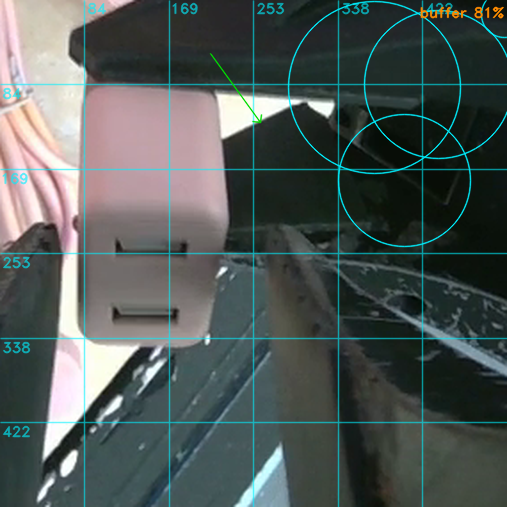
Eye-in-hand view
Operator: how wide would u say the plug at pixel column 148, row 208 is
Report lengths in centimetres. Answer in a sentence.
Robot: I'd estimate 2.5 centimetres.
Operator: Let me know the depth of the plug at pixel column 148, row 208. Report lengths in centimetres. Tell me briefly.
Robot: Depth: 13.0 centimetres.
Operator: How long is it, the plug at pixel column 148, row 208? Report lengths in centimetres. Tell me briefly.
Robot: About 4.9 centimetres.
